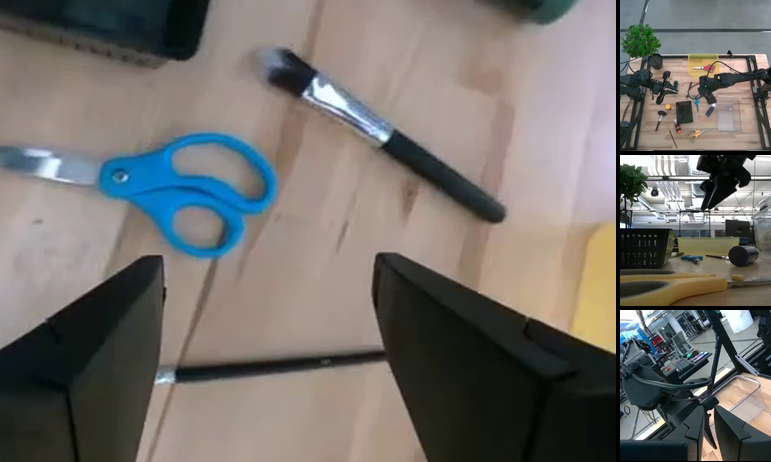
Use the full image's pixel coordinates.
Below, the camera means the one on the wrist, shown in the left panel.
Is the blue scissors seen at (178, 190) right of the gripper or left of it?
That's left.

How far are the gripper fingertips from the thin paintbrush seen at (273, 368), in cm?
13.9 centimetres away.

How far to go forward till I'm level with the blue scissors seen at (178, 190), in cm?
I'd say 12.7 centimetres.

